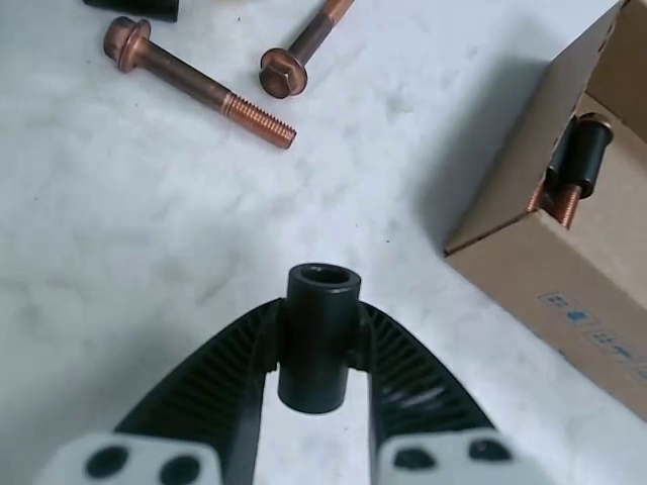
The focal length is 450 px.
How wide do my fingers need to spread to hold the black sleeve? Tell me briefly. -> roughly 21 mm
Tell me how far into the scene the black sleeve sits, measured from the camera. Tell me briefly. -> I'd say 115 mm.
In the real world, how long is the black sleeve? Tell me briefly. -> About 40 mm, I think.
